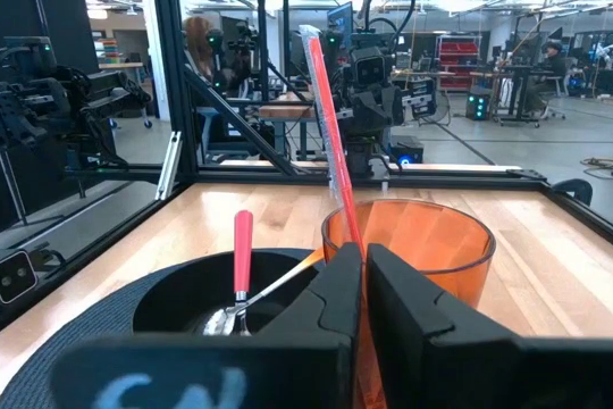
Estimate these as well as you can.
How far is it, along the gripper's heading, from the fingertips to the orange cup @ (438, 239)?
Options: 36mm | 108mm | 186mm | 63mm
108mm
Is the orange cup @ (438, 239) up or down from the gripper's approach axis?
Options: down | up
down
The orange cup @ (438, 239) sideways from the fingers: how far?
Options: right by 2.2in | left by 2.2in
right by 2.2in
